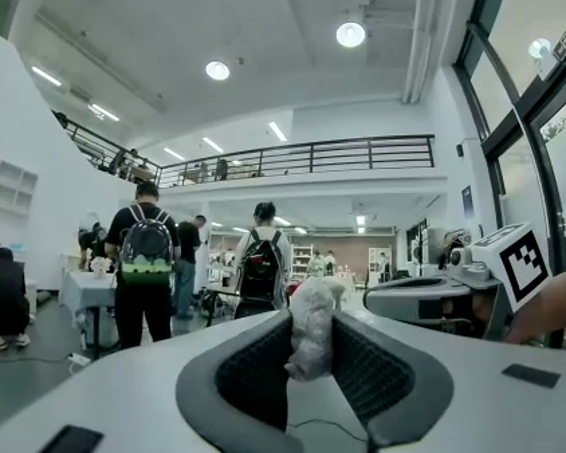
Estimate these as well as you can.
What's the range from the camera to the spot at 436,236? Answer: 363.4cm from the camera.
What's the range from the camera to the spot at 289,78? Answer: 572.2cm from the camera.
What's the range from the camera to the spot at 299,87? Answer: 561.7cm from the camera.
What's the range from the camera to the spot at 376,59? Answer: 441.2cm from the camera.
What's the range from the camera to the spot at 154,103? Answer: 656.1cm from the camera.
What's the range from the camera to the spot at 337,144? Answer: 515.6cm from the camera.
